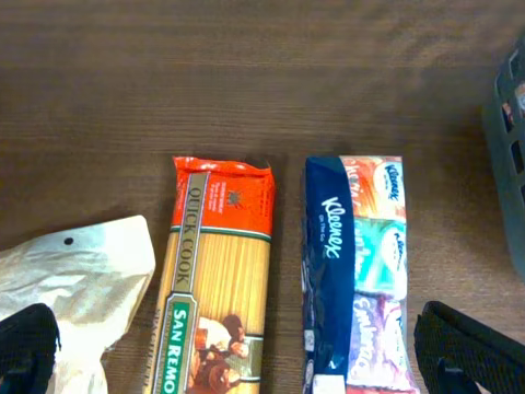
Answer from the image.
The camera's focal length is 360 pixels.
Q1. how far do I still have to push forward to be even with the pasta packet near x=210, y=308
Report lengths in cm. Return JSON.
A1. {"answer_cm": 13.0}

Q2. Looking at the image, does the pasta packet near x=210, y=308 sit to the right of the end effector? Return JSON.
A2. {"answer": false}

